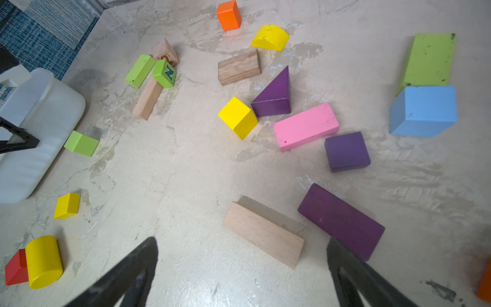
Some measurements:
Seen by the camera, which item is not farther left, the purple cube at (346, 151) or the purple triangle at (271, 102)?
The purple cube
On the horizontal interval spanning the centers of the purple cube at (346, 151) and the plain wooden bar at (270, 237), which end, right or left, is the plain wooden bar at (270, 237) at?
Left
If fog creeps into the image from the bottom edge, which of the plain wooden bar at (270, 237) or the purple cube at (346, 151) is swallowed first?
The plain wooden bar
